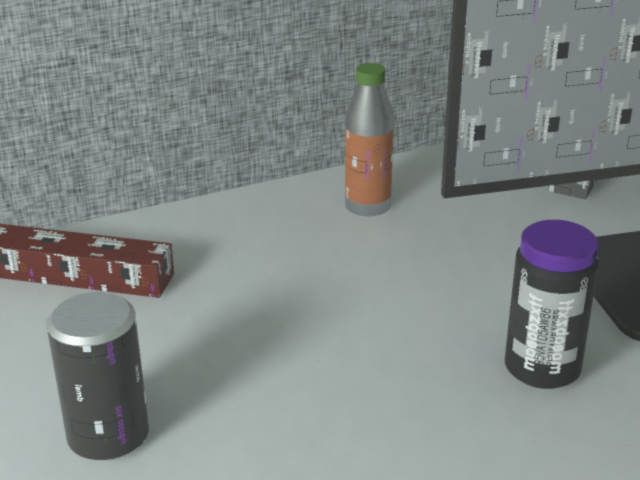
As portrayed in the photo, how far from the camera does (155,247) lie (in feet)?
3.391

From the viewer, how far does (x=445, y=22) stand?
1.526 m

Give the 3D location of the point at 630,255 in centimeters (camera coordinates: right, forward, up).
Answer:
(31.2, 106.7, -1.6)

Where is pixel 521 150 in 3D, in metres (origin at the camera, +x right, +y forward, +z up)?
(0.174, 0.916, 0.077)

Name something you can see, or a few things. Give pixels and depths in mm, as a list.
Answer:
- jar (551, 303): 855 mm
- can (99, 375): 787 mm

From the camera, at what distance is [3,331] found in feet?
3.222

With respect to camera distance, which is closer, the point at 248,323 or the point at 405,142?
the point at 248,323

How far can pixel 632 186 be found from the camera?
3.962 ft

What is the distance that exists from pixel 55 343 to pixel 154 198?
70.2 cm

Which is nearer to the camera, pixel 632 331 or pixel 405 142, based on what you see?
pixel 632 331

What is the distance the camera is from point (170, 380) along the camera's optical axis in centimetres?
92.1

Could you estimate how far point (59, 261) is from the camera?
3.372 feet

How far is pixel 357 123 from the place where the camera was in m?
1.100

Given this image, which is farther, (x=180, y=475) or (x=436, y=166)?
(x=436, y=166)

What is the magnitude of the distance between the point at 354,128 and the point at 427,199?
136 millimetres

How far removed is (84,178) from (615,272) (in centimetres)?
71.5

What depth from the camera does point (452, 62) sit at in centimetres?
85.7

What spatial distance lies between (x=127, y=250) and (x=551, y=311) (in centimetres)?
41.3
